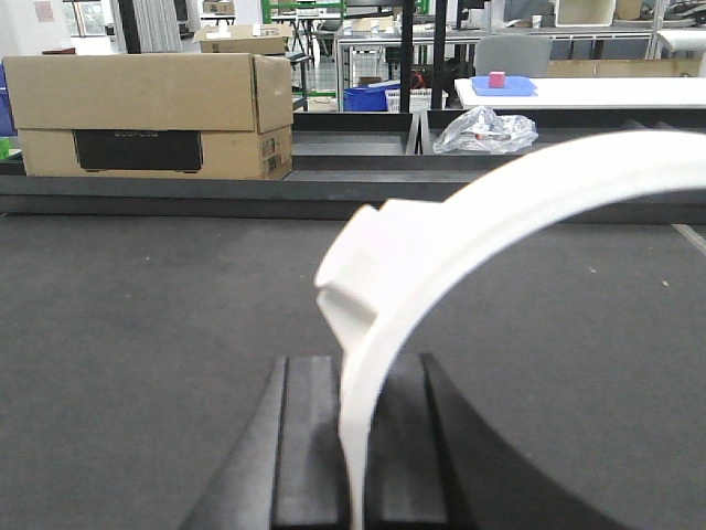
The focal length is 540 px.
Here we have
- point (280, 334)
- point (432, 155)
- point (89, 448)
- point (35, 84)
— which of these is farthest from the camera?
point (432, 155)

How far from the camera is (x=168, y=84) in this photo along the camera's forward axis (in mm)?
968

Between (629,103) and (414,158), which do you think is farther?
(629,103)

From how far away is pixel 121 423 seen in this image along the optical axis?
0.573m

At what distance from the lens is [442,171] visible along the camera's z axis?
4.187 feet

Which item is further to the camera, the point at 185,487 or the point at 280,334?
the point at 280,334

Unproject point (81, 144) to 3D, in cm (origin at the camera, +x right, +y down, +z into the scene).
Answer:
(-50.4, -19.3, 102.5)

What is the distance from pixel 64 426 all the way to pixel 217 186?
0.527 metres

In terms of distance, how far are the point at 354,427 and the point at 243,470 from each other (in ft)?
0.057

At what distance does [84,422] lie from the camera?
1.888 ft

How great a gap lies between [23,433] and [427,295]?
2.030 feet

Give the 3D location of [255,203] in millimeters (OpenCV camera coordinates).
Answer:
(-180, -82, 1021)

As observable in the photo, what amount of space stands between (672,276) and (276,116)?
29.12 inches

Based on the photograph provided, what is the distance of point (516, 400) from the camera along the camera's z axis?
58.7 cm

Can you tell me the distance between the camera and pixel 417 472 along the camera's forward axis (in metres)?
0.080

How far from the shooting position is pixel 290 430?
8.8 cm

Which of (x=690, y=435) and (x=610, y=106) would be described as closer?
(x=690, y=435)

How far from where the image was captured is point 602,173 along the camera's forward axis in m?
0.085

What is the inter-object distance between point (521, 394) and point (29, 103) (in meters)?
0.971

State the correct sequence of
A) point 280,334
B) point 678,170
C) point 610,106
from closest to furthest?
point 678,170 → point 280,334 → point 610,106

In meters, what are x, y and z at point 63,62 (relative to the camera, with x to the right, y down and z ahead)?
(-0.507, -0.326, 0.969)

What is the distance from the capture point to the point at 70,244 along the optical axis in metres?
0.958

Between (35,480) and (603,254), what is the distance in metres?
0.806
